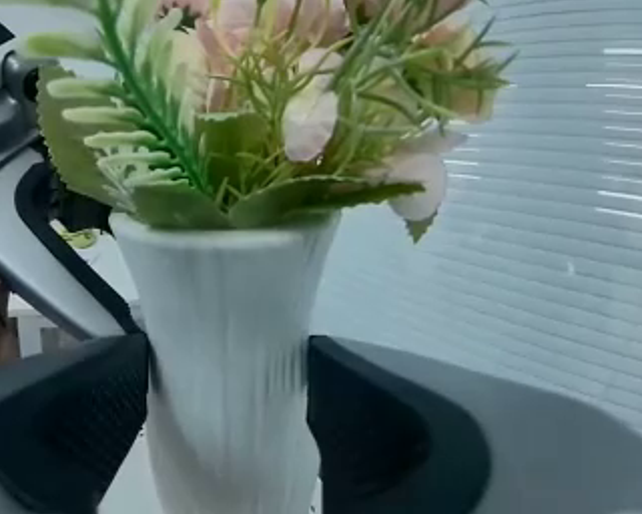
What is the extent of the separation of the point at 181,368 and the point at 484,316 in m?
0.50

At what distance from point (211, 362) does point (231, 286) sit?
28 millimetres

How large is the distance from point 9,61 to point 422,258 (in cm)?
57.6

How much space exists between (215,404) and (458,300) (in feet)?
1.62

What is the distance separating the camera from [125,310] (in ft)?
0.36

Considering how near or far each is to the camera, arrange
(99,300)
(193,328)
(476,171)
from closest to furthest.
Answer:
(193,328) → (99,300) → (476,171)

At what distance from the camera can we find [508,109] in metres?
0.41

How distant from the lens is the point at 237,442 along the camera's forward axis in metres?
0.10

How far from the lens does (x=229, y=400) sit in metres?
0.09

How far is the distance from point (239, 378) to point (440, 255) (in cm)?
49.0

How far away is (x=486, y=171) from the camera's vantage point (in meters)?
0.46

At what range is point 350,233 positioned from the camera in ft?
2.08

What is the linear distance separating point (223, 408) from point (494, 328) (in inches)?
19.49

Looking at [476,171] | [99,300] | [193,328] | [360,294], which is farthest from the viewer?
[360,294]

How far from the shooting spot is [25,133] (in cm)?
9.1

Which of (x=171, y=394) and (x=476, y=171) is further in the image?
(x=476, y=171)

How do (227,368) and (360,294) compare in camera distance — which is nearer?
(227,368)

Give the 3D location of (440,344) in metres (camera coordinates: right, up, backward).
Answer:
(0.207, -0.152, -0.539)

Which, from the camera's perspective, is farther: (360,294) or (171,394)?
(360,294)

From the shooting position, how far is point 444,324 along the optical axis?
0.53 meters

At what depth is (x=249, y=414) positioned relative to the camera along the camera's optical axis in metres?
0.10

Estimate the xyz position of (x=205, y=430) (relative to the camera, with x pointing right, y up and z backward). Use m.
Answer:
(-0.036, -0.062, -0.096)

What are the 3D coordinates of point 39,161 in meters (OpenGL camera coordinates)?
(-0.129, 0.039, -0.096)
